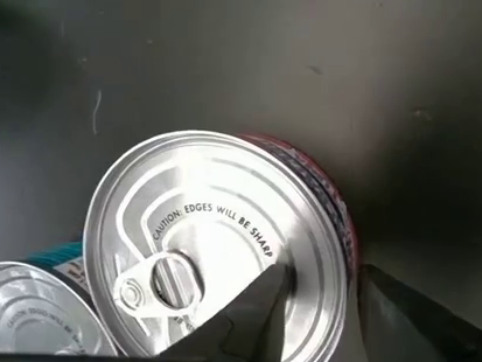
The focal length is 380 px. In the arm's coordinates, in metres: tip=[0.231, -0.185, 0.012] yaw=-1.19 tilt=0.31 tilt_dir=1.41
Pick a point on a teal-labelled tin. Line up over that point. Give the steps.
Teal-labelled tin: at (27, 310)
Where the gripper would land: (310, 279)
Error right in the image ~ -0.095 m
Error up in the image ~ -0.016 m
Image right, in the arm's axes = (cos(yaw), sin(yaw)) = (cos(-1.19), sin(-1.19)) = (0.372, -0.928)
Image up, in the arm's axes = (-sin(yaw), cos(yaw)) = (0.928, 0.372)
Move = error right * image right + error up * image up = -0.095 * (0.372, -0.928) + (-0.016) * (0.928, 0.372) = (-0.050, 0.082) m
Goal = tip + move = (0.231, -0.185) + (-0.050, 0.082) = (0.181, -0.103) m
Distance to move = sqrt((-0.050)**2 + 0.082**2) = 0.096 m
Already lined up (within 0.02 m)? 0.096 >= 0.02, so no
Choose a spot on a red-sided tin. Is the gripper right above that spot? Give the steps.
Red-sided tin: at (219, 252)
Where the gripper would land: (310, 279)
Error right in the image ~ -0.023 m
Error up in the image ~ 0.010 m
Image right, in the arm's axes = (cos(yaw), sin(yaw)) = (cos(-1.19), sin(-1.19)) = (0.372, -0.928)
Image up, in the arm's axes = (-sin(yaw), cos(yaw)) = (0.928, 0.372)
Move = error right * image right + error up * image up = -0.023 * (0.372, -0.928) + 0.010 * (0.928, 0.372) = (0.001, 0.025) m
Goal = tip + move = (0.231, -0.185) + (0.001, 0.025) = (0.232, -0.160) m
Distance to move = sqrt(0.001**2 + 0.025**2) = 0.025 m
Lined up (within 0.02 m)? 0.025 >= 0.02, so no
